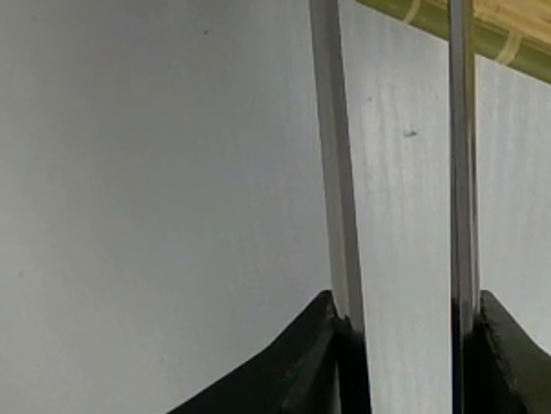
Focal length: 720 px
Pixel 148,51 is at a depth of 8 inches.
The depth of pixel 519,37 is 8 inches.
Between pixel 148,51 and pixel 429,243, the distance is 4 inches.
